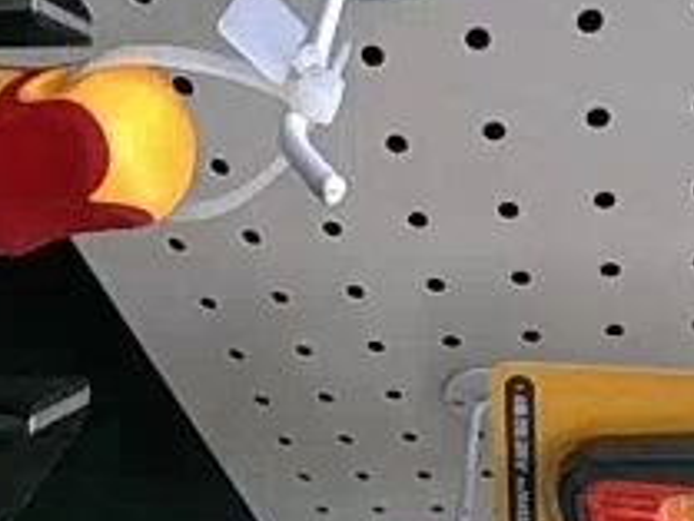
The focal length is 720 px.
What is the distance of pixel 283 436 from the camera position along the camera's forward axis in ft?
1.08

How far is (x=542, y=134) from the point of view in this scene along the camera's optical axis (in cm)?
20.1

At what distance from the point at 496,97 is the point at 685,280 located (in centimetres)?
9.2

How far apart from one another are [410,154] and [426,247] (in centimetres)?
3.7

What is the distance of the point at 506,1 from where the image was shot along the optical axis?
0.18 metres

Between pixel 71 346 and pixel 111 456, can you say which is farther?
pixel 111 456

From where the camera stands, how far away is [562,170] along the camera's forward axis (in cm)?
20.8

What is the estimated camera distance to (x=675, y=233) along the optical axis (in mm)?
216

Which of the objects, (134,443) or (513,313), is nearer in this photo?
(513,313)

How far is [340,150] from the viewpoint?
0.22 m

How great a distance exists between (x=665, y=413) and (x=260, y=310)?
0.15 metres

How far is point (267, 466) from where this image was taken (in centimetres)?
34.8

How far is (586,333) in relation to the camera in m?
0.25

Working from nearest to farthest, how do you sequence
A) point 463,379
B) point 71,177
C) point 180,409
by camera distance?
point 71,177, point 463,379, point 180,409

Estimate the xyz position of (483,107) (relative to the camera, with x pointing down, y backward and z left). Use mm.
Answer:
(-43, -199, -39)

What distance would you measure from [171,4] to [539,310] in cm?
15.4

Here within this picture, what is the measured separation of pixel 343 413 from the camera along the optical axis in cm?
30.9

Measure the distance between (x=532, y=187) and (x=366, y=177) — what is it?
51mm

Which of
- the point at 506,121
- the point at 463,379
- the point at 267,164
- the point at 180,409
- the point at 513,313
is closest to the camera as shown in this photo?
the point at 506,121

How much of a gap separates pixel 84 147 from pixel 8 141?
0.042 feet

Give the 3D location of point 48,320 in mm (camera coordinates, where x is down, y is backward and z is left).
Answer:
(29, -366, 146)

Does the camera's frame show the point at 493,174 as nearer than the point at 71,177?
No

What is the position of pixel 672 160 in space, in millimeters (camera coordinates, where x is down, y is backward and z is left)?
(-29, -199, -94)
